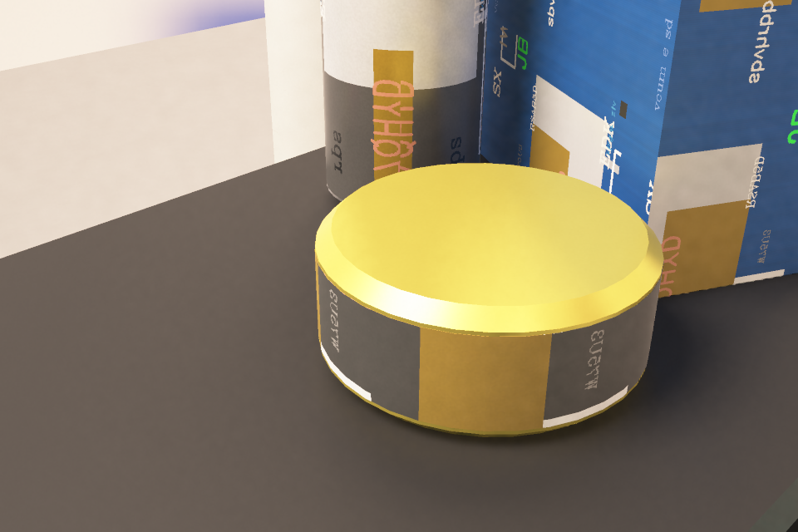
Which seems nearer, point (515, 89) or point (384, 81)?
point (384, 81)

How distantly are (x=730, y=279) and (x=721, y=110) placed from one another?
0.180ft

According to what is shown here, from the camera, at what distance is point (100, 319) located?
25.8 cm

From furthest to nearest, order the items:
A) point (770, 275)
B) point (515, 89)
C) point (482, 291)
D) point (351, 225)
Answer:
point (515, 89), point (770, 275), point (351, 225), point (482, 291)

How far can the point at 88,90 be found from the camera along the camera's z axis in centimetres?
430.2

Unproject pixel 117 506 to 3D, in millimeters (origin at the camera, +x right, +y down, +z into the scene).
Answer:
(-58, 50, 195)

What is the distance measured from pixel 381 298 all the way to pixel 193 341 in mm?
68

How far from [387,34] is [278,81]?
0.238 meters

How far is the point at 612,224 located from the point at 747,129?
0.051 meters

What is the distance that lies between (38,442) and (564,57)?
182 millimetres

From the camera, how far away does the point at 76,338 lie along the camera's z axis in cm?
24.9

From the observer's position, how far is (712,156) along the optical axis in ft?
0.821

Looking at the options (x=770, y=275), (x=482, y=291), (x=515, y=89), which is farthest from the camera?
(x=515, y=89)

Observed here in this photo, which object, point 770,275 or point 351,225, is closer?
point 351,225

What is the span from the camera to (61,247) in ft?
0.965

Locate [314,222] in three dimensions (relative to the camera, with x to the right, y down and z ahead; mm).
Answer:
(-28, -14, 310)

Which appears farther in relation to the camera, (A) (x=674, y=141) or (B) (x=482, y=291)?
(A) (x=674, y=141)

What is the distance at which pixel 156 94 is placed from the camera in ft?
13.964

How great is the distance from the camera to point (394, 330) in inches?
8.02

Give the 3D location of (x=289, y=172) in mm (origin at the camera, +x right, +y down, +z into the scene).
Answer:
(-40, -34, 346)

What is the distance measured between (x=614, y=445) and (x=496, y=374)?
3.5cm

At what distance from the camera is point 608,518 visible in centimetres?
19.3

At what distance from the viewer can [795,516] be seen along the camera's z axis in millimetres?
215
